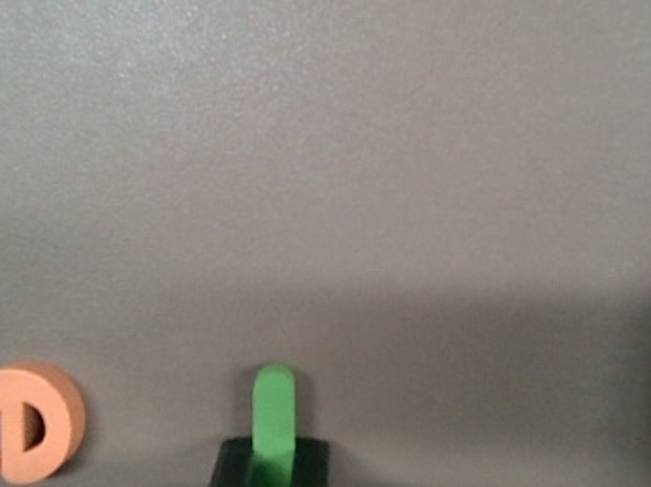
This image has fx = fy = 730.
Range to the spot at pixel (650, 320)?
Approx. 15.3 cm.
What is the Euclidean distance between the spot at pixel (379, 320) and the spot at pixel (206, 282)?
Approx. 3.8 cm.
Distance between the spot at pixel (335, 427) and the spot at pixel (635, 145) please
Approx. 8.7 cm.
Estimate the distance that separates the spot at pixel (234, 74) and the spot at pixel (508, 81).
Approx. 5.8 cm.
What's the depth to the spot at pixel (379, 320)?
Approx. 15.6 cm.
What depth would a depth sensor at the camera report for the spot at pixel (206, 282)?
Approx. 15.7 cm.
